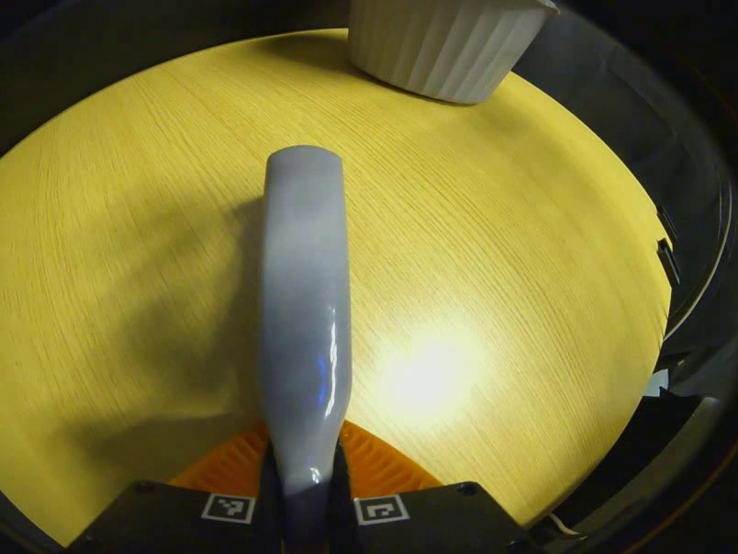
### Looking at this photo, is the spot at pixel (523,334) or the spot at pixel (542,247) farther from where the picture was taken?
spot at pixel (542,247)

### ok so the spot at pixel (448,120) and the spot at pixel (419,230), which one is further away from the camera in this shot
spot at pixel (448,120)

### From the camera, how far is the spot at pixel (441,285), in m? Digits only.
0.181

